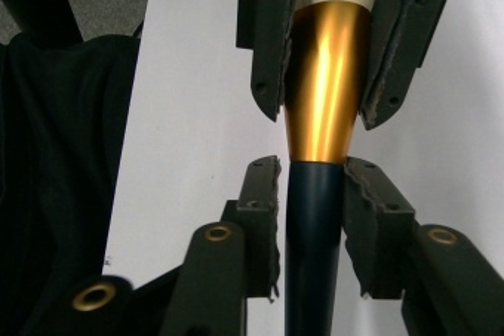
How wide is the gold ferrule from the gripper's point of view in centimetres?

2.0 cm

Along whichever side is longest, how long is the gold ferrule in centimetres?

3.9 cm

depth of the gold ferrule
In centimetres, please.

7.8 cm

